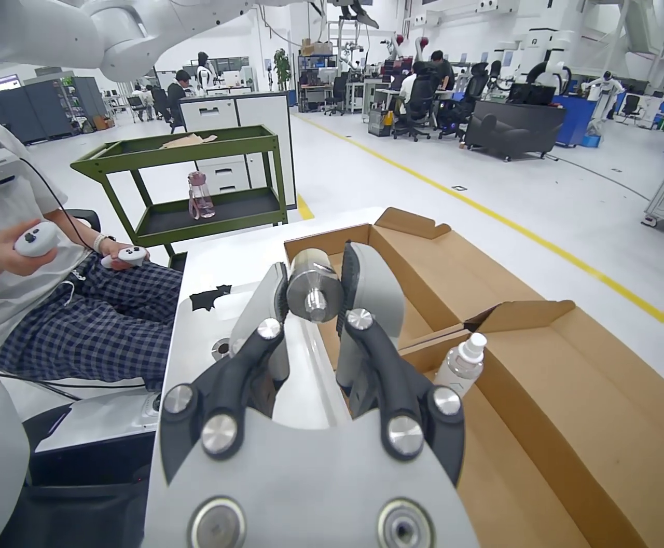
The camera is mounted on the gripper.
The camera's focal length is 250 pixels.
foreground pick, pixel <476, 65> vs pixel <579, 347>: Pixel <579, 347>.
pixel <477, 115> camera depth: 3.3 metres.
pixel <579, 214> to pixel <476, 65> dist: 2.8 metres.
